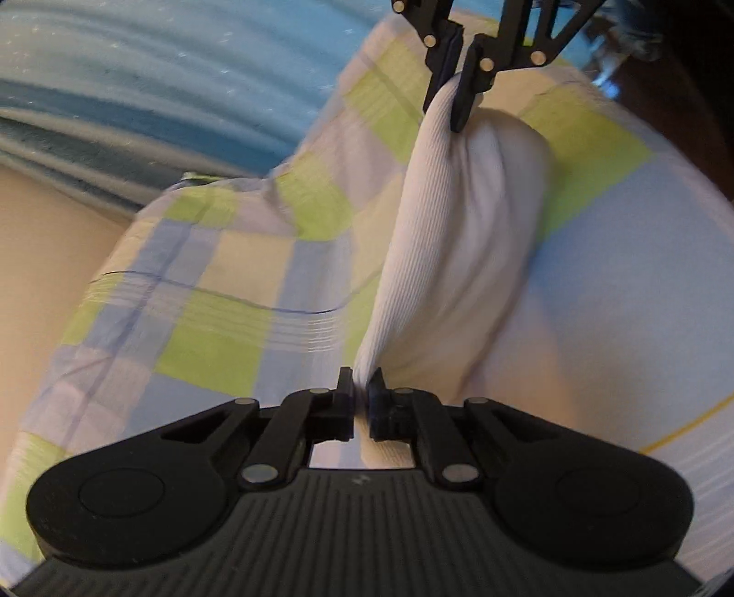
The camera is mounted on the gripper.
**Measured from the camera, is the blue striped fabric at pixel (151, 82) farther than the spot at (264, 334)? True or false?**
true

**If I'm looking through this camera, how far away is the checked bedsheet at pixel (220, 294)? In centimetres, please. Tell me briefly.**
From the lens, the checked bedsheet at pixel (220, 294) is about 51.7 centimetres away.

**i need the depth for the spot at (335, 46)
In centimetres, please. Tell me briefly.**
The spot at (335, 46) has a depth from the camera of 58.4 centimetres.

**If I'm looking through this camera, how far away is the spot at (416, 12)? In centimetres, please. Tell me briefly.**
The spot at (416, 12) lies at roughly 12.9 centimetres from the camera.

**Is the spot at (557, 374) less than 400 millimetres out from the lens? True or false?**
true

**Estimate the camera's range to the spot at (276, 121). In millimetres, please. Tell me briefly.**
From where the picture was taken, the spot at (276, 121) is about 705 millimetres away.

